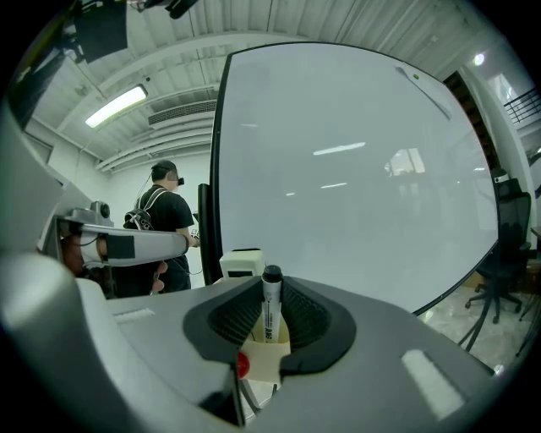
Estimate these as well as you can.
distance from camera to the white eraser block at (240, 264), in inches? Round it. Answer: about 6 in
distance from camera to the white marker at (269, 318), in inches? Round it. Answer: about 4 in
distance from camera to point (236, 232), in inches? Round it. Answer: about 8 in
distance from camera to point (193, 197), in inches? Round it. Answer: about 81 in
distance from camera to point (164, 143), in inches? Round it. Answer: about 65 in
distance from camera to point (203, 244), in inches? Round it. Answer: about 8 in
